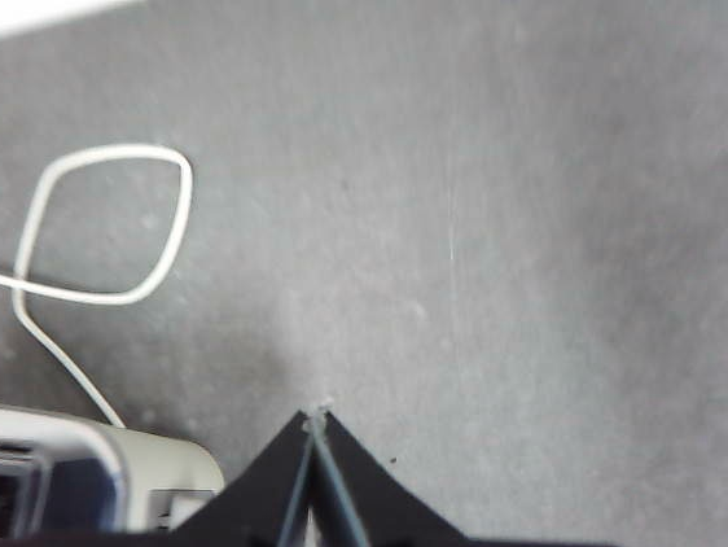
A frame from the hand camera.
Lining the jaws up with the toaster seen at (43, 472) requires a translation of 14.6 centimetres to the left and 11.8 centimetres down.
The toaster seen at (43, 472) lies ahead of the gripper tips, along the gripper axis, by 14.1 centimetres.
